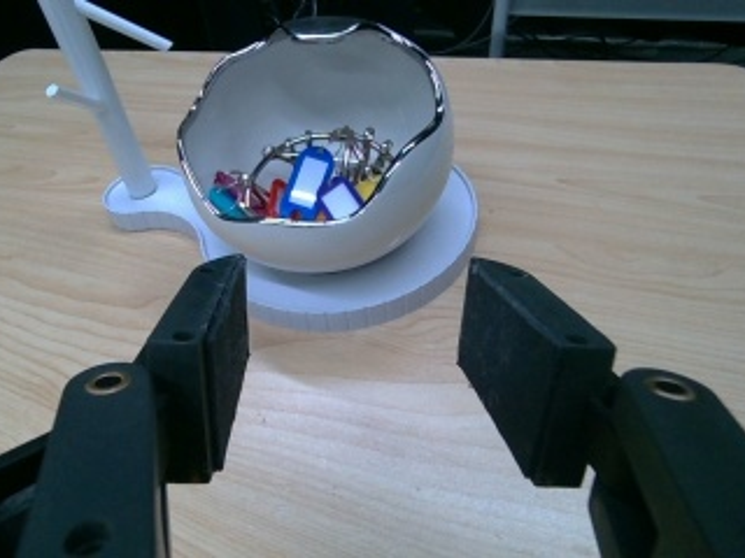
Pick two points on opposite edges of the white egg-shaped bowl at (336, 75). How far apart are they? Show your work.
Actual size ~ 12.5 cm
Edges: (188, 190), (449, 104)
Size in the image = sqrt((449 - 188)**2 + (190 - 104)**2) = 275 px
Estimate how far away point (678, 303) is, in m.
0.24
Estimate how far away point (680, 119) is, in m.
0.34
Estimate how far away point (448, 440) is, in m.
0.21
